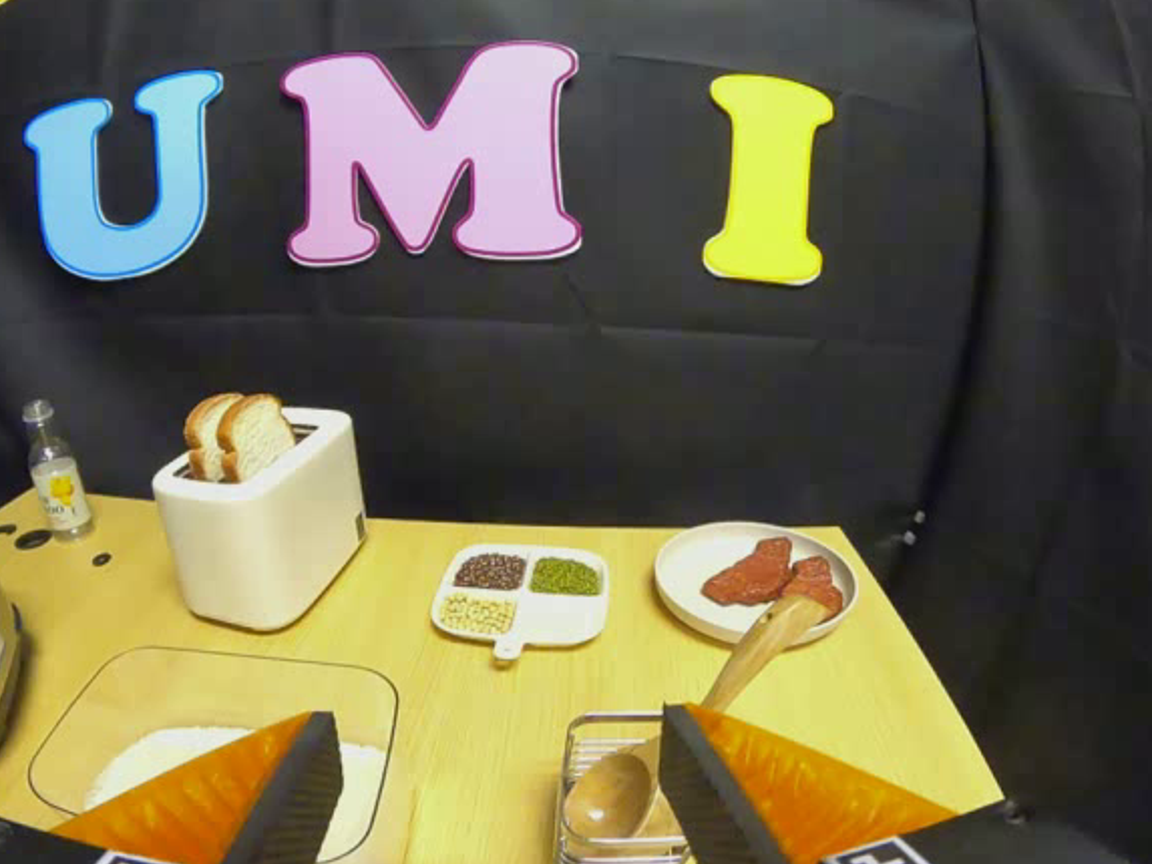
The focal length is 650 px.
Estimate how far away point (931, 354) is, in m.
0.788
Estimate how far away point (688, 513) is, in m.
0.876
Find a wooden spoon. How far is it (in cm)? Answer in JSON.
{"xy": [610, 808], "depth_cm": 28.3}
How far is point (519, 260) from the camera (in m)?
0.760
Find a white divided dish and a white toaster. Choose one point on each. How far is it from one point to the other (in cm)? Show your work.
White divided dish: at (555, 617), depth ≈ 55.9 cm
White toaster: at (260, 533), depth ≈ 52.1 cm
Difference in the image plane ≈ 27.1 cm
Depth difference = 55.9 − 52.1 = 3.8 cm
Total distance = √(difference in the image plane² + depth difference²) = √(27.1² + 3.8²) = 27.4 cm
